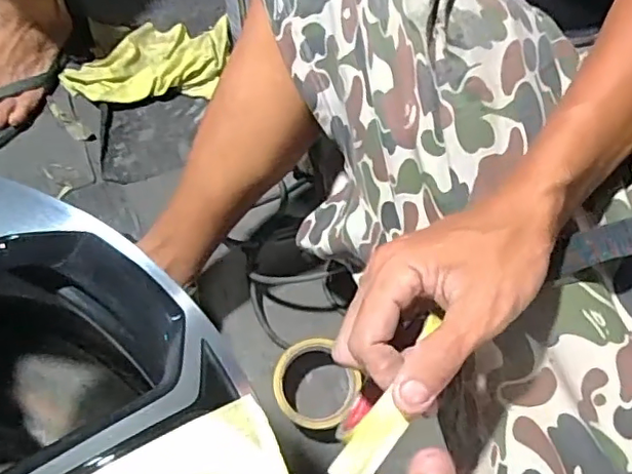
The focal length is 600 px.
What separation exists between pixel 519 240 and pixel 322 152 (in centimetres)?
35.3

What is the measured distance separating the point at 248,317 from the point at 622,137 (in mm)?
479

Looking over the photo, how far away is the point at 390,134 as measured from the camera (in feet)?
1.401

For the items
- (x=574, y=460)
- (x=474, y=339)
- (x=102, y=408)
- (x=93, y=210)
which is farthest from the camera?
(x=93, y=210)

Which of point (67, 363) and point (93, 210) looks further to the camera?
point (93, 210)

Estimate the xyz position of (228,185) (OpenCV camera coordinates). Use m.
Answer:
(-0.082, -0.048, 0.557)

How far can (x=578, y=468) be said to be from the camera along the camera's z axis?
31.4 cm

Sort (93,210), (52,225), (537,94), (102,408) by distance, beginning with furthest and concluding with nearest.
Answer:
(93,210), (102,408), (537,94), (52,225)

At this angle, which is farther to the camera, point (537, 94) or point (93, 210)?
point (93, 210)

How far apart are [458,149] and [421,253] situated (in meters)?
0.127

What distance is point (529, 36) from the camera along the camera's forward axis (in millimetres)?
435

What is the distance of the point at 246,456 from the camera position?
31.2 centimetres

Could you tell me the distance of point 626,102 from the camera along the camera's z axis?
1.104 feet

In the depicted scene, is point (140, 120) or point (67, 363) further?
point (140, 120)

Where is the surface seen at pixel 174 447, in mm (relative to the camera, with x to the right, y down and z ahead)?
(-72, 108, 305)

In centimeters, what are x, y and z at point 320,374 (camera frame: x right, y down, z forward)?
(0.5, 15.9, 68.9)

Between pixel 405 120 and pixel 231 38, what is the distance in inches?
20.56

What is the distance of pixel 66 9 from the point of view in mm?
870

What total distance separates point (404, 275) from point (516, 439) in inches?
4.54

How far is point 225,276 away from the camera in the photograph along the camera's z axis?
0.741 metres

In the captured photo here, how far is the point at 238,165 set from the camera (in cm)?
54.7

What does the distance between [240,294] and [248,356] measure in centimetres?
8.1

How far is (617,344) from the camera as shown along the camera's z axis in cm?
31.8
